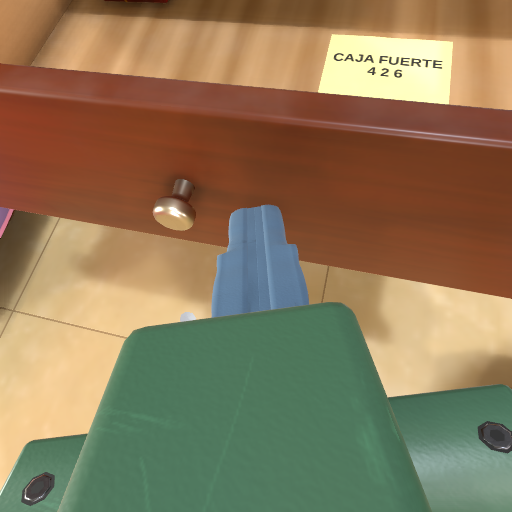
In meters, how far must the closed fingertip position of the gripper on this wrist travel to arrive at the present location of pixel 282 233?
0.029

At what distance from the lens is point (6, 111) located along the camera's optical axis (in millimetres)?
186

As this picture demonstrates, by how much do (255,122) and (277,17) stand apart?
0.264 metres

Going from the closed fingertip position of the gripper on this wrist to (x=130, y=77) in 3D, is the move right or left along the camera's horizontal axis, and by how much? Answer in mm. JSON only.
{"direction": "left", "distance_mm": 55}

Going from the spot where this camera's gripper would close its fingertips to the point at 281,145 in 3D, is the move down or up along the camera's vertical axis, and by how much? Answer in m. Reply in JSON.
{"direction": "up", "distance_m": 0.032}

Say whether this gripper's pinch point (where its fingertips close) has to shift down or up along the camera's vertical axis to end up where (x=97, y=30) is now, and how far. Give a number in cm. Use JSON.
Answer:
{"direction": "up", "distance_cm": 20.8}

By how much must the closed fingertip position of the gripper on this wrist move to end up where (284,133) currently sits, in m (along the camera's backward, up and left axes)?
(0.015, 0.035, -0.011)

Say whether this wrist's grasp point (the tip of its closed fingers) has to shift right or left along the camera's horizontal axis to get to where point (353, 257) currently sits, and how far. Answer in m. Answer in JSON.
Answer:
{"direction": "right", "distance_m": 0.061}

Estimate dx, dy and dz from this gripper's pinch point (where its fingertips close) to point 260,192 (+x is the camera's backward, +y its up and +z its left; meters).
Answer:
(-0.029, 0.019, -0.002)

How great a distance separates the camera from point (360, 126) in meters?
0.142

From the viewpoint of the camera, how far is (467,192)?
0.520ft

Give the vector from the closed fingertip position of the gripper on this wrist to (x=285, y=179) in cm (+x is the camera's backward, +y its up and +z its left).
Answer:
(-1.3, 2.2, -1.4)

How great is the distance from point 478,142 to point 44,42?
0.410m

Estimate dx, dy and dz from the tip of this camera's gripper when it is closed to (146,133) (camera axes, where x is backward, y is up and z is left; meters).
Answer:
(-0.007, 0.042, 0.051)

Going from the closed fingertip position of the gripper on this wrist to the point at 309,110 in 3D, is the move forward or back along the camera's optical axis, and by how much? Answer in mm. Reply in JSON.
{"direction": "back", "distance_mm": 21}

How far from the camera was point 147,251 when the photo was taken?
0.799 meters

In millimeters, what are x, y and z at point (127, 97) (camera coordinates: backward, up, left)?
(-161, 67, 54)

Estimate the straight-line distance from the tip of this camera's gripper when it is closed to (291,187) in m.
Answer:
0.032

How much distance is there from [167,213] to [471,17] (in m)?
0.322

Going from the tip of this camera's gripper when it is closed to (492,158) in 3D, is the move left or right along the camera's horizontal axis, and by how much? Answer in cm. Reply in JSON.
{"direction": "right", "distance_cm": 8.5}
